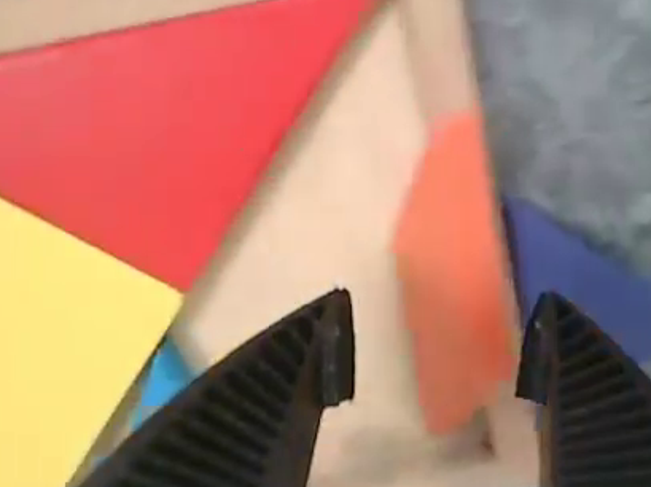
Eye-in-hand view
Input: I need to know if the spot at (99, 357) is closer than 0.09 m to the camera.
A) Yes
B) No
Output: B
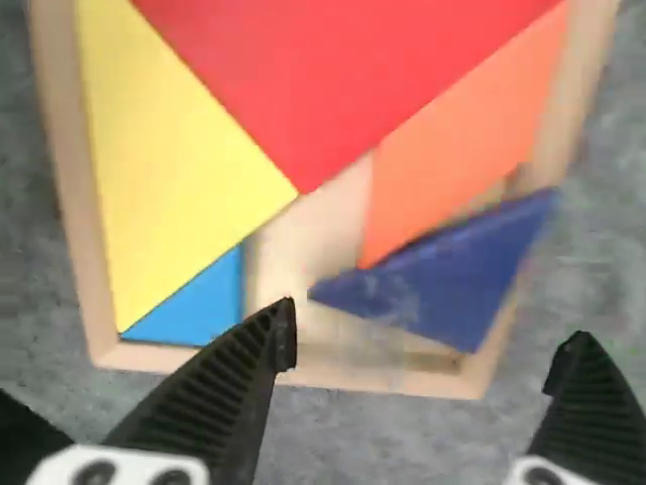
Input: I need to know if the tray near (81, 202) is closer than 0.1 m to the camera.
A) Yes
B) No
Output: B
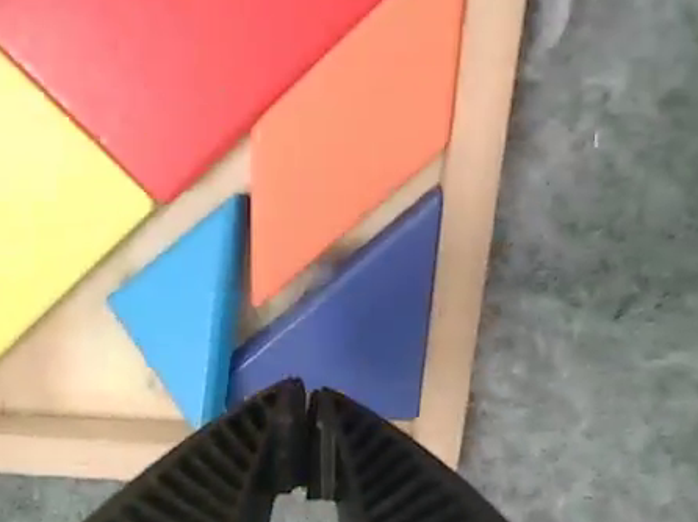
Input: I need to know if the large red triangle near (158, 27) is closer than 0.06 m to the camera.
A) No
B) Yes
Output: A
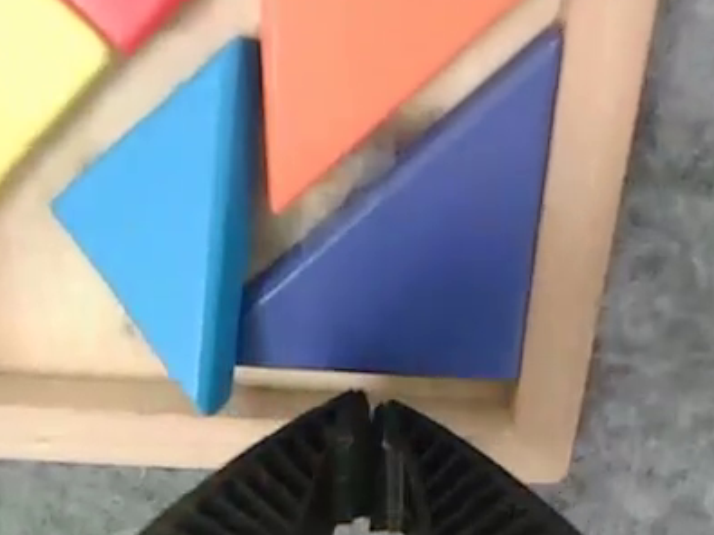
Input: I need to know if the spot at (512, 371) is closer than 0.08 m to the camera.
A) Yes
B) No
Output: B
